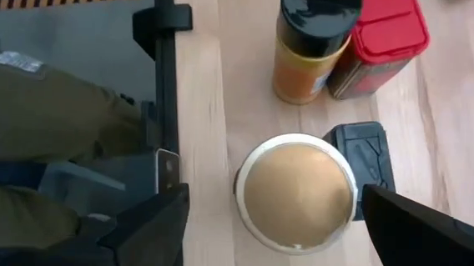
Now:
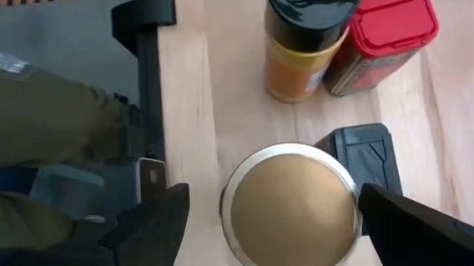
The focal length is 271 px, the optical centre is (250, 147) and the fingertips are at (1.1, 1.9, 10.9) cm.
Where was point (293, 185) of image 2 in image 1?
[298, 170]
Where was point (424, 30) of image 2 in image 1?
[417, 41]
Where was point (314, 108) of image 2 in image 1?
[317, 110]
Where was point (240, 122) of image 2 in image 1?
[249, 121]
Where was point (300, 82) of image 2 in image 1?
[305, 84]
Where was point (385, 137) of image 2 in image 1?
[380, 133]
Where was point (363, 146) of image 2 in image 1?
[360, 141]
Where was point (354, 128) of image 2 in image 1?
[353, 125]
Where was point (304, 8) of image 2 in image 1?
[311, 18]
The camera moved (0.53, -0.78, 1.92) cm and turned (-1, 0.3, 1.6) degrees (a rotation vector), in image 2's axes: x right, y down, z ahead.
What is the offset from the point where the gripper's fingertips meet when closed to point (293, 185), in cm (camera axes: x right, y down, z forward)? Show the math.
In image 1: (298, 170)
Lens distortion: small
With the camera's turn undone = (298, 170) rotated by (1, -0.3, -1.6) degrees = (297, 164)
Shift in y = 164 - 185 = -21 px
Pixels from centre = 164 - 147 = 17 px
Depth = (focal length × move down - pixels from centre × move ahead) / shift = (271 × (-0.78) - 17 × 1.92) / (-21) = (-211.38 - 32.64) / (-21) = -244.02 / (-21) = 11.6 cm
Right of the camera = (x - centre x) × depth / focal length = (293 - 250) × 11.6 / 271 = 1.8 cm
Down from the camera = (y - centre y) × depth / focal length = (185 - 147) × 11.6 / 271 = 1.6 cm
Offset = (right, down, depth) - fingertips = (1.8, 1.6, 11.6) - (1.1, 1.9, 10.9) = (0.7, -0.3, 0.7) cm
Is that point where the fingertips would close? maybe
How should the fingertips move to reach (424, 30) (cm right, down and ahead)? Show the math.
In image 1: (417, 41)
Lens distortion: small
With the camera's turn undone = (417, 41) rotated by (1, -0.3, -1.6) degrees = (413, 31)
Shift in x = 413 - 424 = -11 px
Pixels from centre = 413 - 250 = 163 px
Depth = (focal length × move right - pixels from centre × move ahead) / shift = (271 × 0.53 - 163 × 1.92) / (-11) = (143.63 - 312.96) / (-11) = -169.33 / (-11) = 15.4 cm
Right of the camera = (x - centre x) × depth / focal length = (424 - 250) × 15.4 / 271 = 9.9 cm
Down from the camera = (y - centre y) × depth / focal length = (30 - 147) × 15.4 / 271 = -6.6 cm
Offset = (right, down, depth) - fingertips = (9.9, -6.6, 15.4) - (1.1, 1.9, 10.9) = (8.8, -8.5, 4.5) cm
Is that point where the fingertips would close? no
